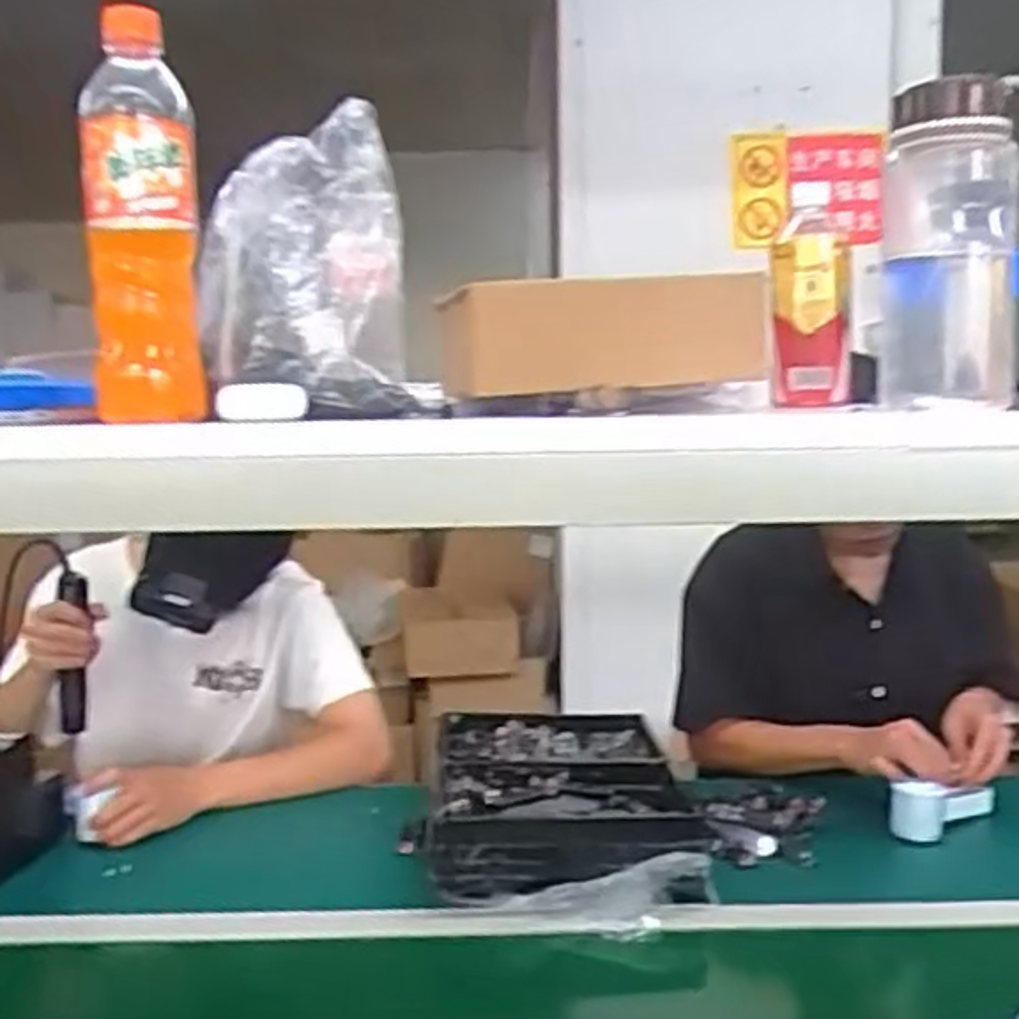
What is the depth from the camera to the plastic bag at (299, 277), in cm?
68.1
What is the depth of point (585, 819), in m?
1.221
